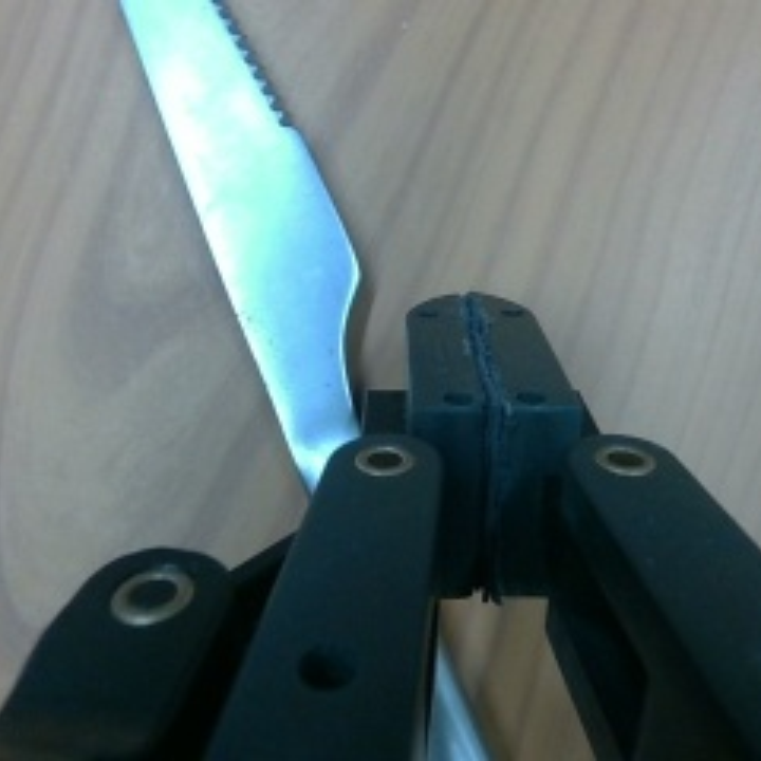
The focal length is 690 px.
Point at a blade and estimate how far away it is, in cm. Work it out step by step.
Pixel: (277, 239)
Edge pixels: (209, 248), (327, 201)
Size in the image = √((327 - 209)² + (248 - 201)²) = 127 px
Physical size ≈ 2.1 cm
Depth = focal length × physical size / size in the image = 690 × 2.1 / 127 = 11.4 cm
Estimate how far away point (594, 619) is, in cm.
7.0
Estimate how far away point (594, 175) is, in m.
0.115
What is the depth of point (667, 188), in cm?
11.4
